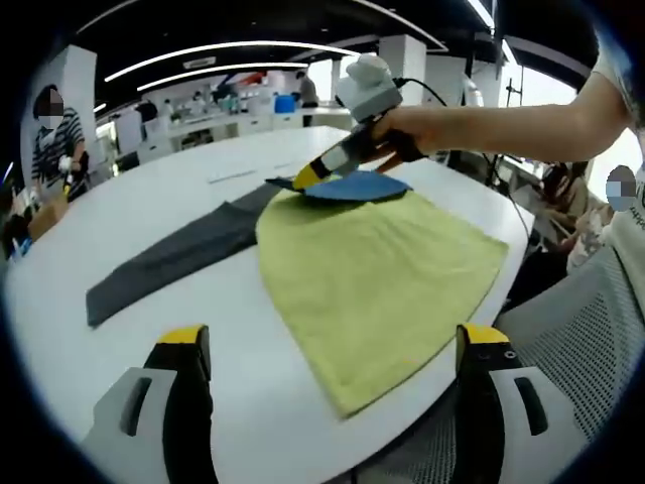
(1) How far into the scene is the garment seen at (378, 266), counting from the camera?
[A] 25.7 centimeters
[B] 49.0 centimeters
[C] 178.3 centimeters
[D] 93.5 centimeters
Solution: [A] 25.7 centimeters
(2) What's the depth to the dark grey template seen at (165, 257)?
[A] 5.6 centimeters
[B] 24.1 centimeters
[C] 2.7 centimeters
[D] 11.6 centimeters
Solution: [B] 24.1 centimeters
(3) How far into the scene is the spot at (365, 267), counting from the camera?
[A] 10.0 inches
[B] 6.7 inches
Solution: [A] 10.0 inches
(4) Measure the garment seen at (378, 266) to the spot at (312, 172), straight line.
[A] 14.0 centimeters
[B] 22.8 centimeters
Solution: [A] 14.0 centimeters
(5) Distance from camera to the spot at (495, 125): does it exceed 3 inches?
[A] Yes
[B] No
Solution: [A] Yes
